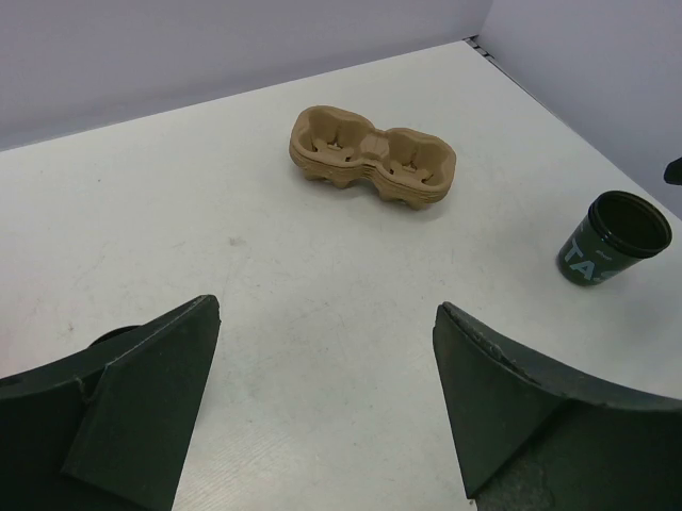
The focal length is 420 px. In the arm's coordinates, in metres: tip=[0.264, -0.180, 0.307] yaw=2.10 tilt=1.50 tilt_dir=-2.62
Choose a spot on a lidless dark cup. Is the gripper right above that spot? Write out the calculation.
Lidless dark cup: pixel (613, 237)
Going straight down, the gripper lands at: (287, 458)
Error right in the picture ~ 0.334 m
Error up in the picture ~ 0.220 m
Picture right, in the arm's axes = (cos(yaw), sin(yaw)) = (cos(2.10), sin(2.10)) = (-0.505, 0.863)
Picture up, in the arm's axes = (-sin(yaw), cos(yaw)) = (-0.863, -0.505)
Move = error right * picture right + error up * picture up = 0.334 * (-0.505, 0.863) + 0.220 * (-0.863, -0.505) = (-0.359, 0.177) m
Target = tip + move = (0.264, -0.180) + (-0.359, 0.177) = (-0.095, -0.003) m
Length of the move = sqrt((-0.359)**2 + 0.177**2) = 0.400 m
Lined up (within 0.02 m)? 0.400 >= 0.02, so no
